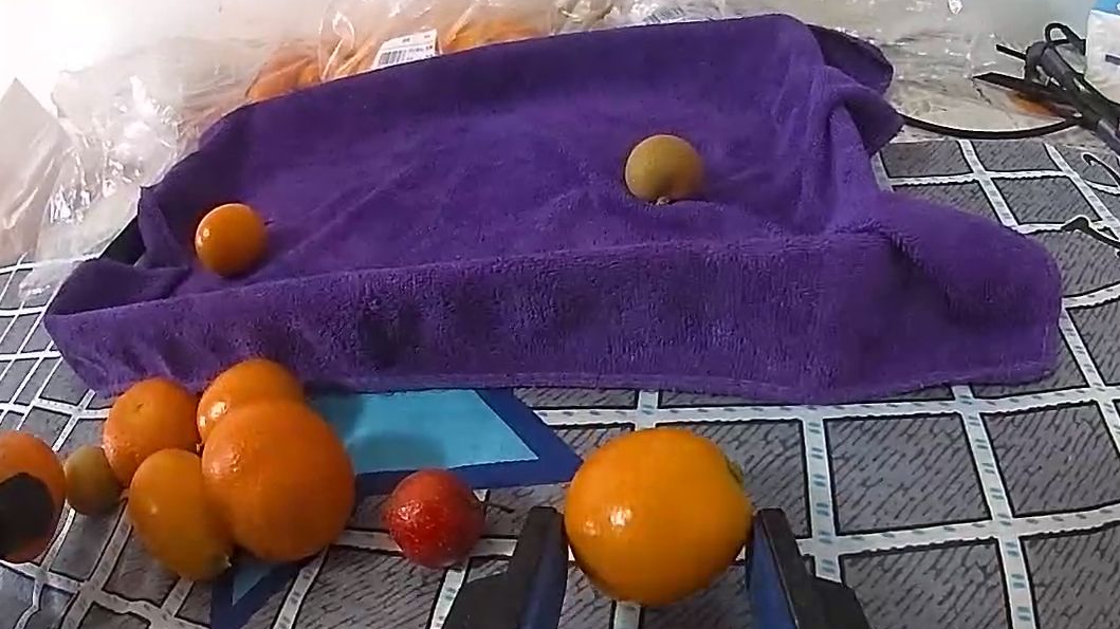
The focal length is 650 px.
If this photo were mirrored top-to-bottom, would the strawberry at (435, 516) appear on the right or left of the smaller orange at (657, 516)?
left
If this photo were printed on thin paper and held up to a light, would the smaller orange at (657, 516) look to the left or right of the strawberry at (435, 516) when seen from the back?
left
